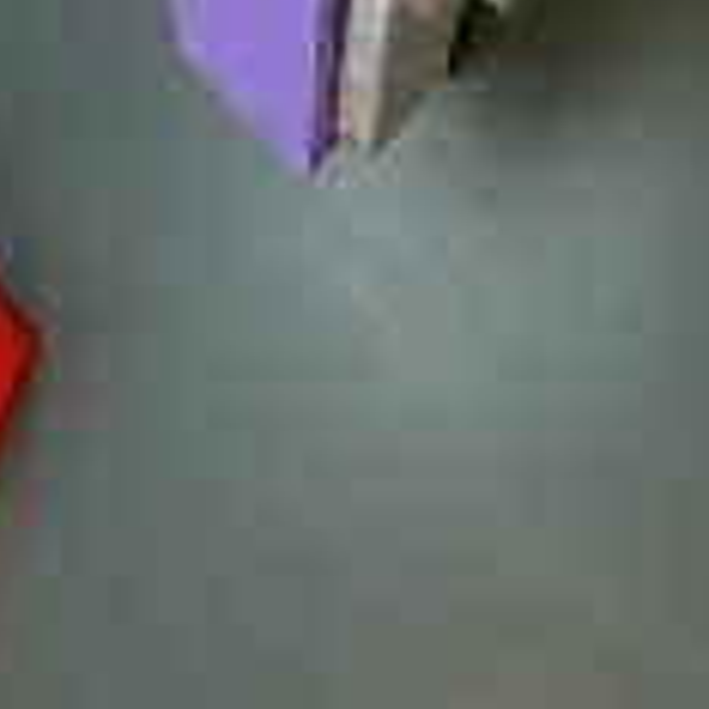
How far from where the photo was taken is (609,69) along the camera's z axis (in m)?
0.229

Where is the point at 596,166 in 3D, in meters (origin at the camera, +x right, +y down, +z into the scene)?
(0.057, -0.034, 0.233)

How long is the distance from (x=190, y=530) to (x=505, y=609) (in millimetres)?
88

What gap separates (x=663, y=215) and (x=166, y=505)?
0.147m

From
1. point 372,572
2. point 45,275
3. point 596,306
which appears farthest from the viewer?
point 45,275

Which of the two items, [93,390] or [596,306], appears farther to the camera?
[93,390]

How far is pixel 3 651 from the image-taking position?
11.85 inches

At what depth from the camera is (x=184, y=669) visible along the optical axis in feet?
0.923

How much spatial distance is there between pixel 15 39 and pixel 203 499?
0.120 meters

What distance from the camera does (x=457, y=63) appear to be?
0.239 meters

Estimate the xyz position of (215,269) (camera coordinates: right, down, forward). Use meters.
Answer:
(-0.039, -0.018, 0.265)

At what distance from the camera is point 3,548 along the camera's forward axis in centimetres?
29.7

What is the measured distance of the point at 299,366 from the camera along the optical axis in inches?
10.26

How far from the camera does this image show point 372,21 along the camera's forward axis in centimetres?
12.5

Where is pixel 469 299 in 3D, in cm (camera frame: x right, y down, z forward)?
(2.8, -1.1, 24.5)

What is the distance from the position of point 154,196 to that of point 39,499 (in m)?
0.082

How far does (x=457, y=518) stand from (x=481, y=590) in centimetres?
1.5

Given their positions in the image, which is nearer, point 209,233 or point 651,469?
point 651,469

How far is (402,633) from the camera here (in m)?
0.260

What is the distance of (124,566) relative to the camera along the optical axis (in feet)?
0.933

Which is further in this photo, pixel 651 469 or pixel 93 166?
pixel 93 166

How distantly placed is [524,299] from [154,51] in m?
0.115

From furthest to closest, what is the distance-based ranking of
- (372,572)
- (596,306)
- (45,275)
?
1. (45,275)
2. (372,572)
3. (596,306)
